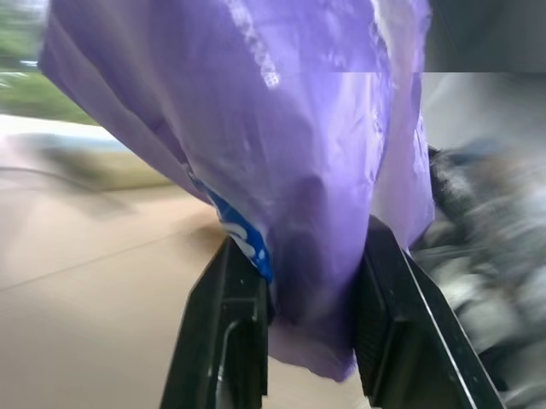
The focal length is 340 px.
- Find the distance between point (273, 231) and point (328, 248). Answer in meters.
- 0.010 m.
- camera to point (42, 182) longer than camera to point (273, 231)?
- Yes.
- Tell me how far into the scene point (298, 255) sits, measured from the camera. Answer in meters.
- 0.063 m.
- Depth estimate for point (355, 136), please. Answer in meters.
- 0.061 m.
